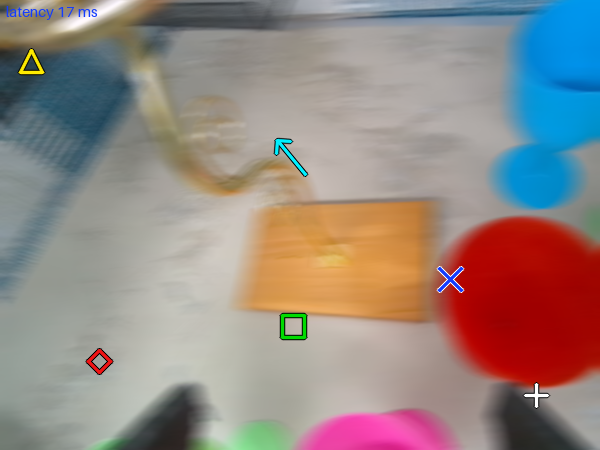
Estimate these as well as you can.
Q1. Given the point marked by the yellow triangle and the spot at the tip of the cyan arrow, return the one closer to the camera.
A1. spot at the tip of the cyan arrow

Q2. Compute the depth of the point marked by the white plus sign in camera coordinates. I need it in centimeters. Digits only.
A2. 27.0

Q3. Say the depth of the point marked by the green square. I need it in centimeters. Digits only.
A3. 38.8

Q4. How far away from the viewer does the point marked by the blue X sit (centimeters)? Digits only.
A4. 18.8

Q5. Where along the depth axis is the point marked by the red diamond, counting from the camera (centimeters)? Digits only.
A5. 48.7

